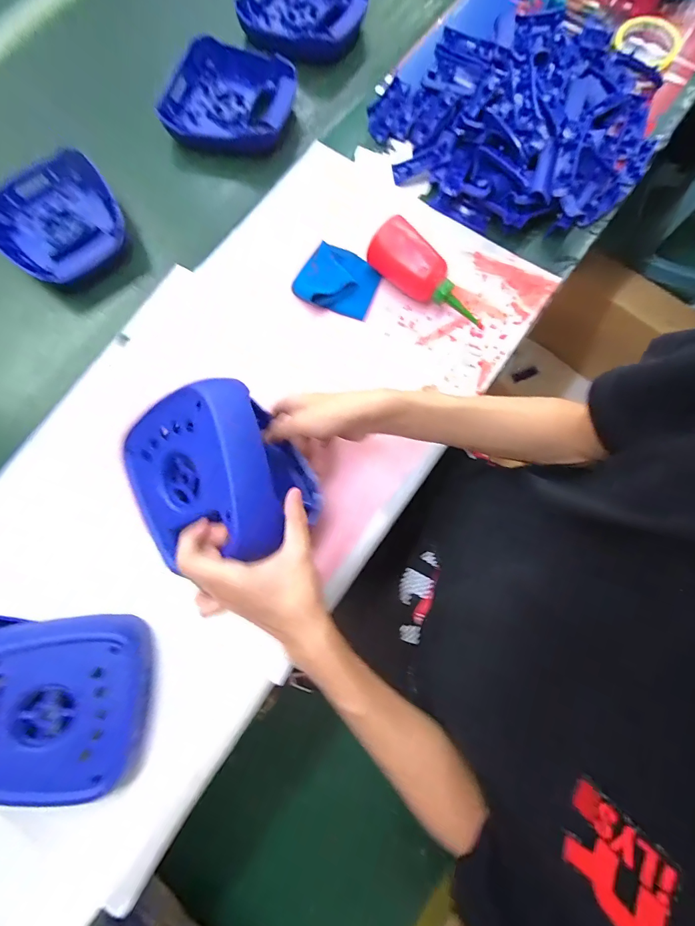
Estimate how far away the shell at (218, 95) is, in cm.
58.8
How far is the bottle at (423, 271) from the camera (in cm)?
50.8
